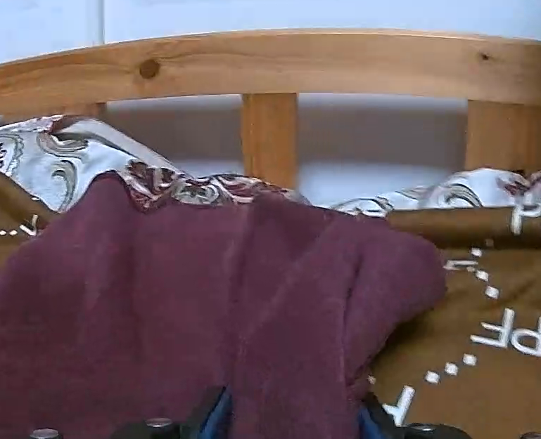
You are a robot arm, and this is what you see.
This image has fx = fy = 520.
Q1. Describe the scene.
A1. A maroon cloth is held up in front of a bed with a wooden headboard. Behind it are a white patterned fabric with floral and paisley shapes and a brown fabric with white lettering. The wall behind the headboard is pale.

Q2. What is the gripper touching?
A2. The gripper is touching a maroon cloth.

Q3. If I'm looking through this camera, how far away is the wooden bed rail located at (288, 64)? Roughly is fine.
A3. 42 cm

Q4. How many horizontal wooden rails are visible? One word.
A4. One

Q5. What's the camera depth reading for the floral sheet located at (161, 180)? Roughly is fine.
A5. 45 cm

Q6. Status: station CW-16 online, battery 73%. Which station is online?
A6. Station CW-16 is online.

